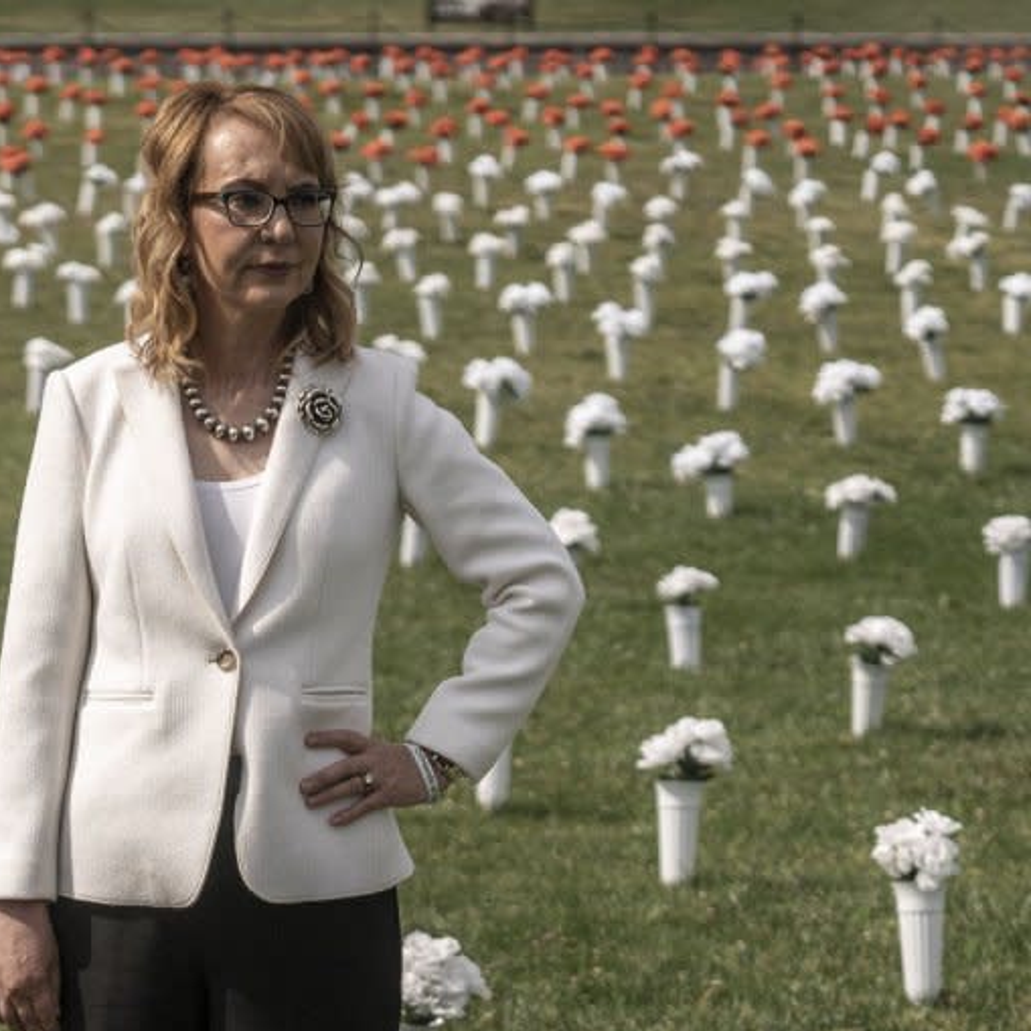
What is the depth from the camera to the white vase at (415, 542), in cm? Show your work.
Opposite edges: (412, 519), (405, 568)
Physical span across the line of sight: about 31.2 cm
Span in the image = sqrt((412 - 405)^2 + (568 - 519)^2) = 49 px
Focal length: about 2880 px
Distance = focal length * physical span / span in the image = 2880 * 31.2 / 49 = 1833.8 cm
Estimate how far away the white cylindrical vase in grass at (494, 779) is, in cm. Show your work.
Opposite edges: (512, 757), (476, 802)
Physical span across the line of sight: about 25.7 cm
Span in the image = sqrt((512 - 476)^2 + (802 - 757)^2) = 58 px
Distance = focal length * physical span / span in the image = 2880 * 25.7 / 58 = 1276.1 cm
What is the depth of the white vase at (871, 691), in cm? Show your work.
Opposite edges: (857, 654), (857, 738)
Physical span across the line of sight: about 40.2 cm
Span in the image = 738 - 654 = 84 px
Distance = focal length * physical span / span in the image = 2880 * 40.2 / 84 = 1378.3 cm
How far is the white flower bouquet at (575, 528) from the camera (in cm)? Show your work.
Opposite edges: (550, 528), (598, 528)
Physical span across the line of sight: about 25.6 cm
Span in the image = 598 - 550 = 48 px
Distance = focal length * physical span / span in the image = 2880 * 25.6 / 48 = 1536.0 cm
